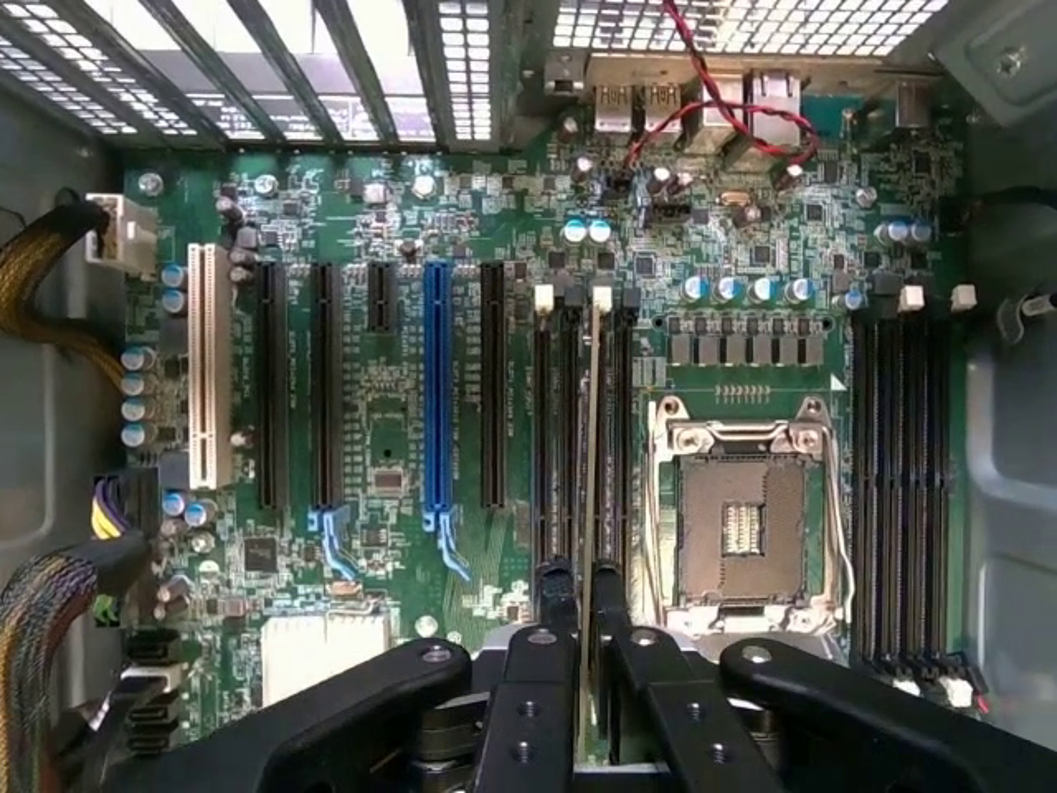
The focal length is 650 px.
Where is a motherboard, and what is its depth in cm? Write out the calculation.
Pixel: (372, 342)
Edge pixels: (128, 449), (958, 378)
Apparent span = sqrt((958 - 128)**2 + (449 - 378)**2) = 833 px
True span ~ 32.0 cm
Distance = focal length * true span / apparent span = 650 * 32.0 / 833 = 25.0 cm
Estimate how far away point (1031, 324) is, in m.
0.230
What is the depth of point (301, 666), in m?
0.236
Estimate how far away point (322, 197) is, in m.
0.242
